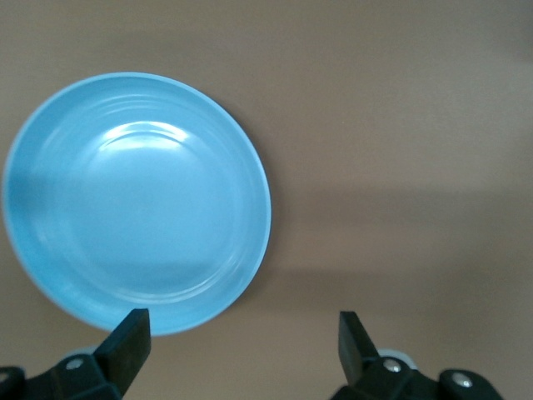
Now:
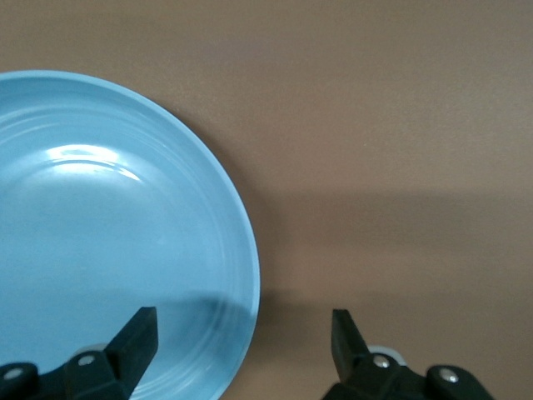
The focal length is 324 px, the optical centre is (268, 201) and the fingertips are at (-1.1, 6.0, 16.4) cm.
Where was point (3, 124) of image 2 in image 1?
[91, 110]
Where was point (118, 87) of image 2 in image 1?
[178, 83]
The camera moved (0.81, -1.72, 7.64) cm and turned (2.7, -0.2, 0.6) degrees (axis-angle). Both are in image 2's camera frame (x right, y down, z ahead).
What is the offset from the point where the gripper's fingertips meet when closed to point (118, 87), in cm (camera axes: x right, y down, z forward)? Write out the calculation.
In image 1: (178, 83)
Lens distortion: small
With the camera's turn undone = (178, 83) rotated by (-2.7, 0.2, -0.6) degrees = (179, 101)
Disparity in x = 179 - 118 = 61 px
Pixels from centre = 179 - 268 = -89 px
Depth = (focal length · move right - pixels from centre · move ahead) / disparity = (324 · 0.81 - (-89) · 7.64) / 61 = (262.44 - (-679.96)) / 61 = 942.4 / 61 = 15.4 cm
Right of the camera = (x - centre x) · depth / focal length = (118 - 268) · 15.4 / 324 = -7.1 cm
Down from the camera = (y - centre y) · depth / focal length = (87 - 201) · 15.4 / 324 = -5.4 cm
From the fingertips = (right, down, depth) - fingertips = (-7.1, -5.4, 15.4) - (-1.1, 6.0, 16.4) = (-6.0, -11.4, -1.0) cm
Would closing now pinch that exact spot? no
